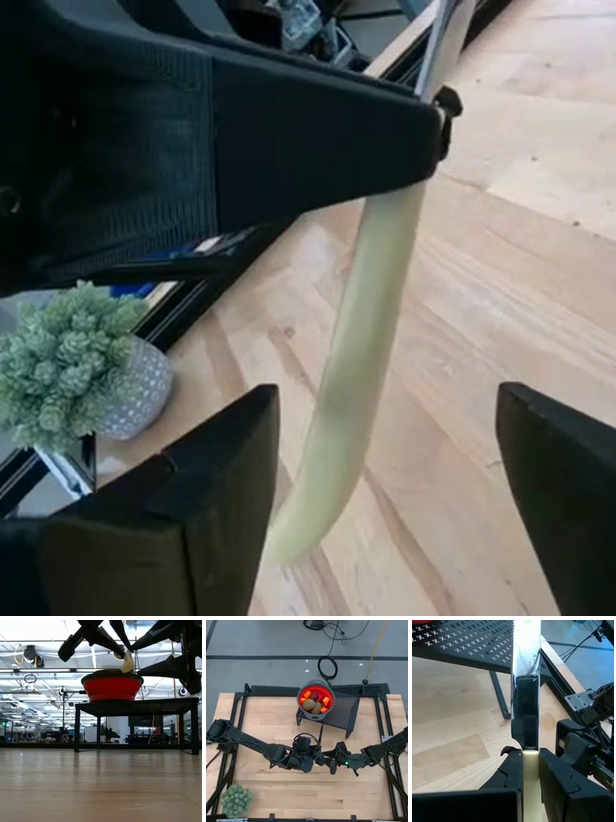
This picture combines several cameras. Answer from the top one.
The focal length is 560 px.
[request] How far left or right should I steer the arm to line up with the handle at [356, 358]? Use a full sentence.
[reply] Lining my fingers up with the handle at [356, 358] takes a sideways move of 0.6 cm left.
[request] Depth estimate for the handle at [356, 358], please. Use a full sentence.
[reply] The estimated depth of the handle at [356, 358] from the camera is 10.7 cm.
